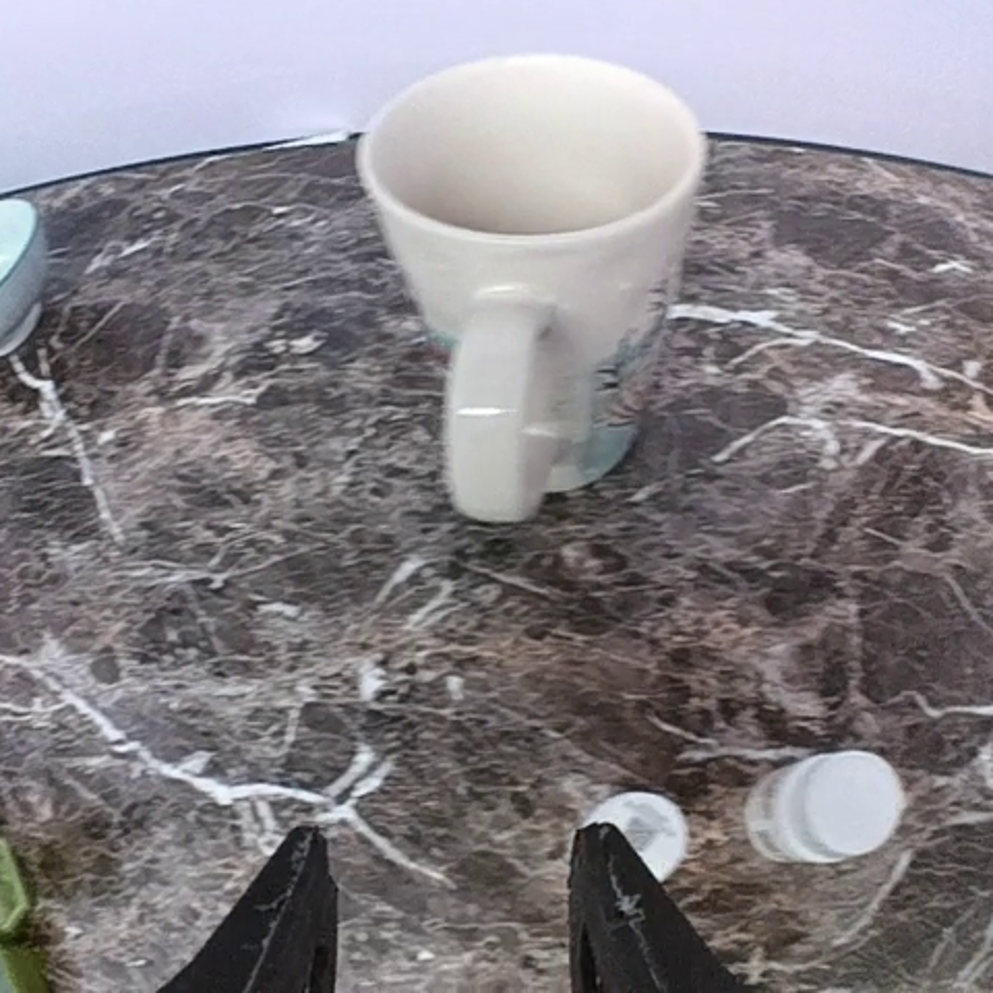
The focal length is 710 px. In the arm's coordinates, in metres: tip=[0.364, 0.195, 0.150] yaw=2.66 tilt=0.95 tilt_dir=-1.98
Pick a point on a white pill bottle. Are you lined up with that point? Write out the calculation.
White pill bottle: at (826, 807)
Spot straight below the gripper: (500, 856)
Gap right in the image ≈ 0.090 m
Gap up in the image ≈ 0.004 m
Image right, in the arm's axes = (cos(yaw), sin(yaw)) = (cos(2.66), sin(2.66)) = (-0.886, 0.463)
Image up, in the arm's axes = (-sin(yaw), cos(yaw)) = (-0.463, -0.886)
Move = gap right × image right + gap up × image up = 0.090 × (-0.886, 0.463) + 0.004 × (-0.463, -0.886) = (-0.082, 0.038) m
Goal = tip + move = (0.364, 0.195) + (-0.082, 0.038) = (0.282, 0.233) m
Distance to move = √((-0.082)² + 0.038²) = 0.090 m
Lined up (within 0.02 m)? 0.090 ≥ 0.02, so no
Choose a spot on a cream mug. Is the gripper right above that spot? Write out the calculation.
Cream mug: at (532, 181)
Spot straight below the gripper: (500, 856)
Gap right in the image ≈ 0.023 m
Gap up in the image ≈ 0.191 m
Image right, in the arm's axes = (cos(yaw), sin(yaw)) = (cos(2.66), sin(2.66)) = (-0.886, 0.463)
Image up, in the arm's axes = (-sin(yaw), cos(yaw)) = (-0.463, -0.886)
Move = gap right × image right + gap up × image up = 0.023 × (-0.886, 0.463) + 0.191 × (-0.463, -0.886) = (-0.109, -0.159) m
Goal = tip + move = (0.364, 0.195) + (-0.109, -0.159) = (0.255, 0.036) m
Distance to move = √((-0.109)² + (-0.159)²) = 0.193 m
Lined up (within 0.02 m)? 0.193 ≥ 0.02, so no
